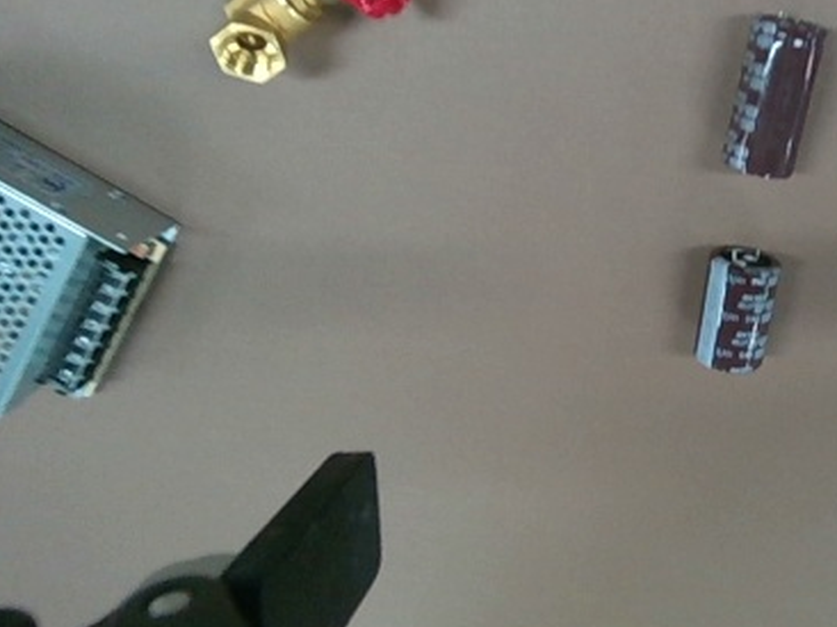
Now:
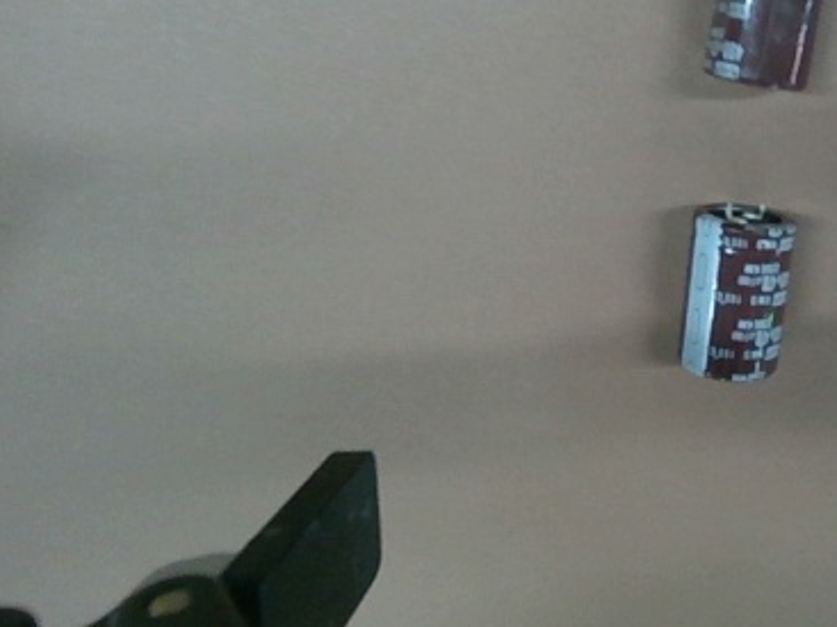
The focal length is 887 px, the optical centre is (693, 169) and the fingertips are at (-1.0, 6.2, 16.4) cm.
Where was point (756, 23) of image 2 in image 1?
[758, 135]
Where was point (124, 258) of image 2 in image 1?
[310, 268]
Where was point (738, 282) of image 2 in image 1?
[737, 306]
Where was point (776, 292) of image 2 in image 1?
[764, 314]
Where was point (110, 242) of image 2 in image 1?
[301, 256]
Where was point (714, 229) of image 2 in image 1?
[723, 268]
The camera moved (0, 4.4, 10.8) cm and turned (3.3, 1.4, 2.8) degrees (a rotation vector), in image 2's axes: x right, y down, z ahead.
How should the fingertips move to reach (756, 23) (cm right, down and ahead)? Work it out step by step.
Same point in image 1: (758, 135)
Lens distortion: small
Without the rotation = (758, 135) rotated by (-3.3, -1.4, -2.8) degrees = (736, 184)
Parallax in y = 184 − 23 = 161 px
Pixels from centre = 184 − 169 = 15 px
Depth = (focal length × move down − pixels from centre × move ahead) ÷ parallax = (887 × 4.4 − 15 × 10.8) ÷ 161 = (3902.8 − 162) ÷ 161 = 3740.8 ÷ 161 = 23.2 cm
Right of the camera = (x − centre x) × depth ÷ focal length = (756 − 693) × 23.2 ÷ 887 = 1.6 cm
Down from the camera = (y − centre y) × depth ÷ focal length = (23 − 169) × 23.2 ÷ 887 = -3.8 cm
From the fingertips = (right, down, depth) − fingertips = (1.6, -3.8, 23.2) − (-1.0, 6.2, 16.4) = (2.6, -10.0, 6.8) cm
Between the fingers? no
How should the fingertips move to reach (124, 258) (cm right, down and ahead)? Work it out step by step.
Same point in image 1: (310, 268)
Lens distortion: small
Without the rotation = (310, 268) rotated by (-3.3, -1.4, -2.8) degrees = (287, 341)
Parallax in x = 287 − 124 = 163 px
Pixels from centre = 287 − 693 = -406 px
Depth = (focal length × move right − pixels from centre × move ahead) ÷ parallax = (887 × 0 − (-406) × 10.8) ÷ 163 = (0 − (-4384.8)) ÷ 163 = 4384.8 ÷ 163 = 26.9 cm
Right of the camera ≈ -17.5 cm
Down from the camera ≈ 2.7 cm
From the fingertips = (right, down, depth) − fingertips = (-17.5, 2.7, 26.9) − (-1.0, 6.2, 16.4) = (-16.5, -3.5, 10.5) cm
Between the fingers? no
